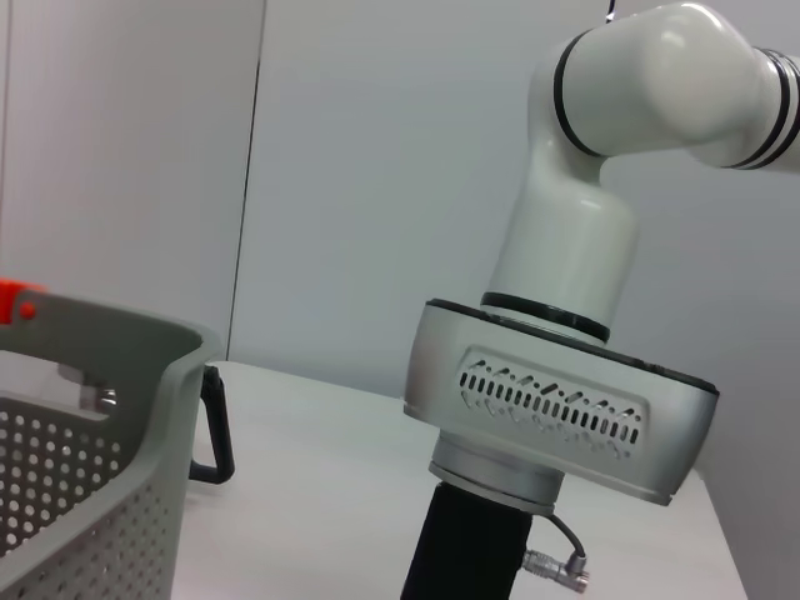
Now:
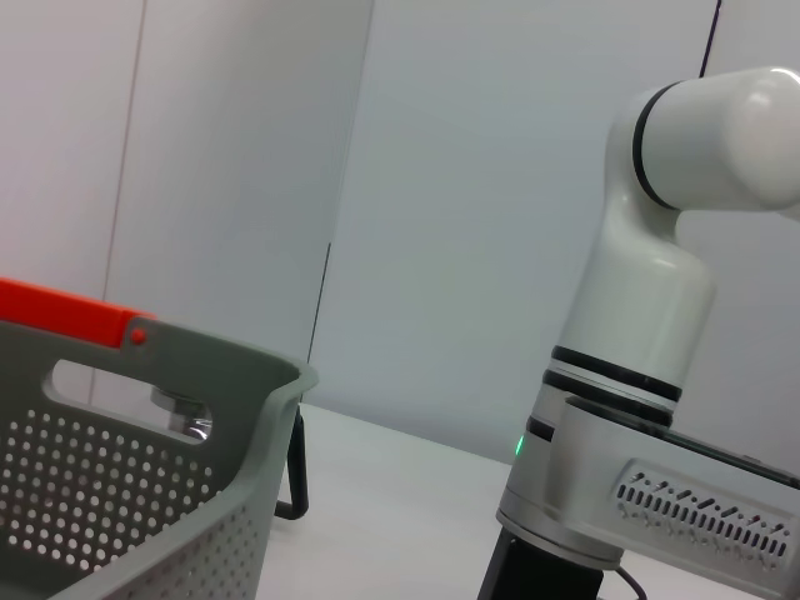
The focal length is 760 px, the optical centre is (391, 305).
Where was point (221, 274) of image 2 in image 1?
[128, 235]
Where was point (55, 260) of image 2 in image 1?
out of view
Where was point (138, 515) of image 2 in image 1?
[46, 496]
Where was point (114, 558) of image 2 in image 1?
[25, 540]
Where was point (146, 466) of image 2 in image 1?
[51, 446]
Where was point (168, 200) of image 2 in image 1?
[60, 160]
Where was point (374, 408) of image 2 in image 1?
[302, 361]
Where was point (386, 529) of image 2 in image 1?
[317, 484]
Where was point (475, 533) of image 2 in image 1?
[406, 479]
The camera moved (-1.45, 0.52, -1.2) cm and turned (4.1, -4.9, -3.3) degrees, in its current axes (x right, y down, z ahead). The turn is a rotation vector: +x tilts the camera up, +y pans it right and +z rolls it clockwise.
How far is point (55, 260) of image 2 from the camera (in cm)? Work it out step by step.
In image 1: out of view, so can't triangulate
Depth by eye ≈ 56.4 cm
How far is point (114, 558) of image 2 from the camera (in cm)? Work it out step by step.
In image 1: (25, 540)
Lens distortion: small
With the camera's turn undone = (25, 540) rotated by (-4.1, 4.9, 3.3) degrees = (81, 571)
Disparity in x = 81 - 114 = -33 px
Pixels from centre = 81 - 391 = -310 px
Depth = (focal length × move right - pixels from centre × move ahead) / disparity = (760 × (-1.45) - (-310) × (-1.2)) / (-33) = (-1102 - 372) / (-33) = -1474 / (-33) = 44.7 cm
